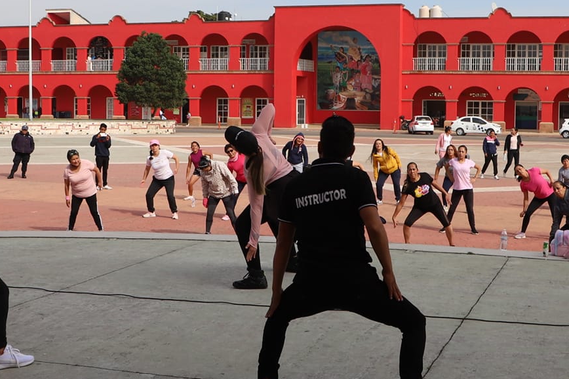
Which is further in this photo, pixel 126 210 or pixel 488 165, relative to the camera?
pixel 488 165

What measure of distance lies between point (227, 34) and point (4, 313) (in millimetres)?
56824

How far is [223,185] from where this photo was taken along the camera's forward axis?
37.3 ft

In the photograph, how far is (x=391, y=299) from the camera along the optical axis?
3984 millimetres

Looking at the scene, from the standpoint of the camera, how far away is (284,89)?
189 ft

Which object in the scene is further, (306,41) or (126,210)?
(306,41)

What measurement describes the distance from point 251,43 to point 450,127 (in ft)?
58.6

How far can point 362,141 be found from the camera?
1668 inches

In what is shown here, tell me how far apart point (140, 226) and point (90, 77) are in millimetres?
51727

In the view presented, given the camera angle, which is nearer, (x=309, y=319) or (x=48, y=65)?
(x=309, y=319)

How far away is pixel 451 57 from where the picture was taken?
54.8 m

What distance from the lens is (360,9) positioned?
54.6 m

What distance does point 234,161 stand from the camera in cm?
1267

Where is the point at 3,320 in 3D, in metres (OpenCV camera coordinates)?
(-1.63, 0.75, 4.93)

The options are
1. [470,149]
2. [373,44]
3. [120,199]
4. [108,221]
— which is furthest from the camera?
[373,44]

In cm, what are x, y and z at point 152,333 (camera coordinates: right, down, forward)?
(-89, 98, 573)

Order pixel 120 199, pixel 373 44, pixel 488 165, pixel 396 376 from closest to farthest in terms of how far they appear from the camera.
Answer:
pixel 396 376 < pixel 120 199 < pixel 488 165 < pixel 373 44

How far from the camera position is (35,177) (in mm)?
21766

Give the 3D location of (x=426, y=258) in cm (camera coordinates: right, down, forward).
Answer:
(144, 70, 831)

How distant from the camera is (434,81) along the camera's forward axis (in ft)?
179

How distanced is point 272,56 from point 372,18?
8.01 metres

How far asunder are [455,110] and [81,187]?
45088 mm

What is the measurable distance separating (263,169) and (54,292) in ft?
6.56
